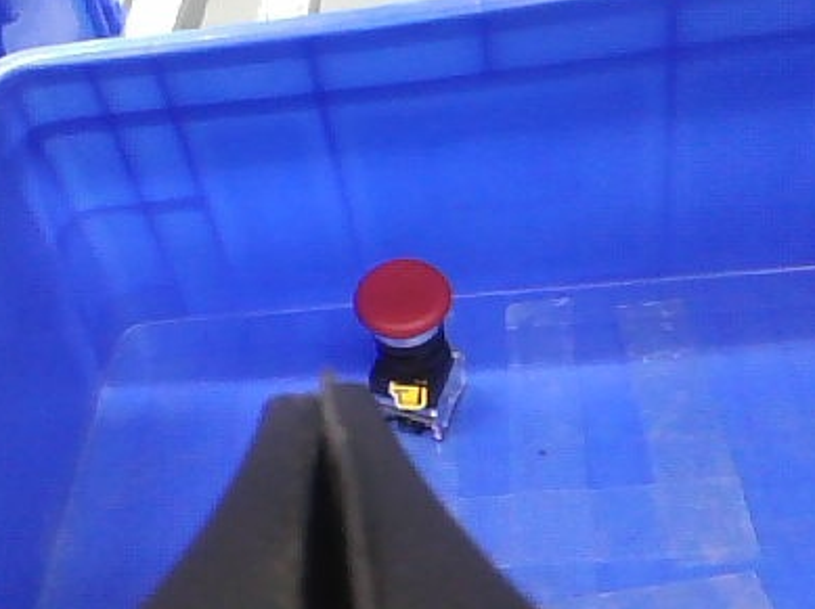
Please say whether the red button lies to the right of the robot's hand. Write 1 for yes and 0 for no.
1
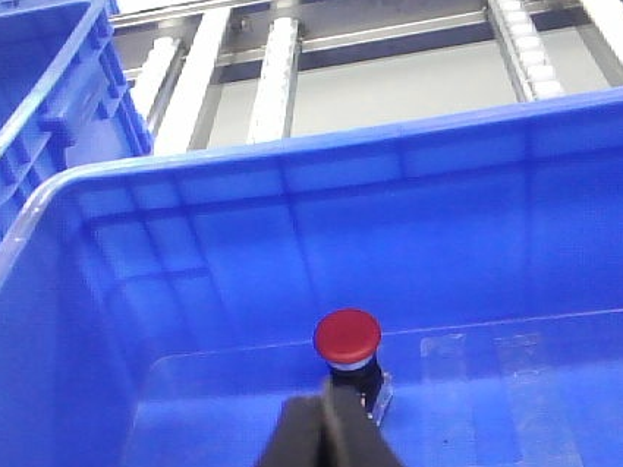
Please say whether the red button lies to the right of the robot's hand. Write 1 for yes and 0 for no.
1
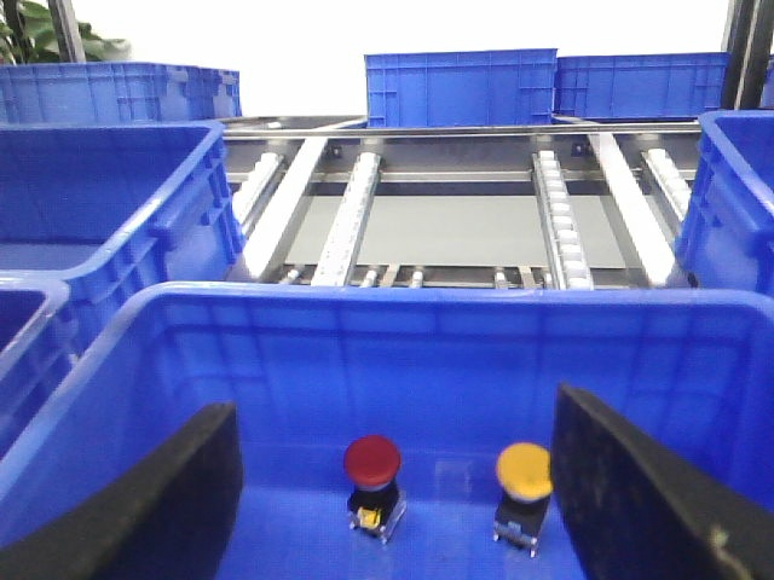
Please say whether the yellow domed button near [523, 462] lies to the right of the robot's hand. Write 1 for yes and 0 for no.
1
